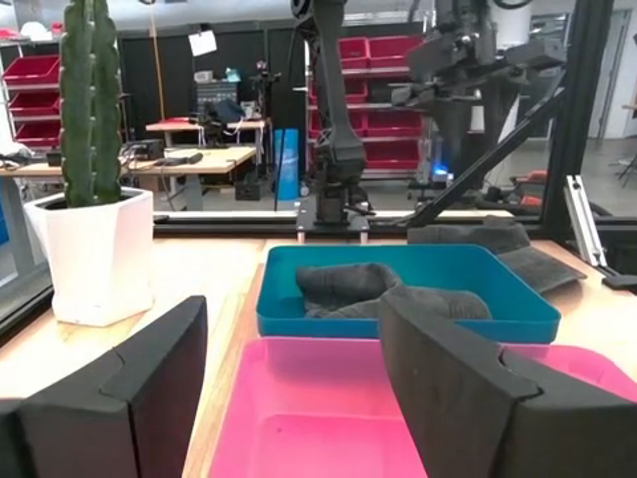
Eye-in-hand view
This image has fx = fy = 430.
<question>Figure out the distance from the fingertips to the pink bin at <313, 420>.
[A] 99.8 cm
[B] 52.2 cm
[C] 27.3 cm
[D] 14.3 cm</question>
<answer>[C] 27.3 cm</answer>
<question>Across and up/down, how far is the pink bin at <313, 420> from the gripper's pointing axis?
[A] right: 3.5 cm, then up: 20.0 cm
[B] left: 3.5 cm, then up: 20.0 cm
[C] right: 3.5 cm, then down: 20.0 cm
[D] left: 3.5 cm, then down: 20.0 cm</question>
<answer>[C] right: 3.5 cm, then down: 20.0 cm</answer>
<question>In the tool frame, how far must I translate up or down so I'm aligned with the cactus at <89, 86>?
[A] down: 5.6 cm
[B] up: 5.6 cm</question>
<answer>[B] up: 5.6 cm</answer>
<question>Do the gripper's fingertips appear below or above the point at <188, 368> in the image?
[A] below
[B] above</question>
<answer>[B] above</answer>
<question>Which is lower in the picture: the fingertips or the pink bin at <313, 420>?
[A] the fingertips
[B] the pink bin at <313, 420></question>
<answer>[B] the pink bin at <313, 420></answer>
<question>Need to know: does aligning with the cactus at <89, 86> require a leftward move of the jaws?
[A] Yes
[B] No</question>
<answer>[A] Yes</answer>
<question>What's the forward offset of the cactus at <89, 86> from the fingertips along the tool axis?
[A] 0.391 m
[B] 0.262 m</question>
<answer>[A] 0.391 m</answer>
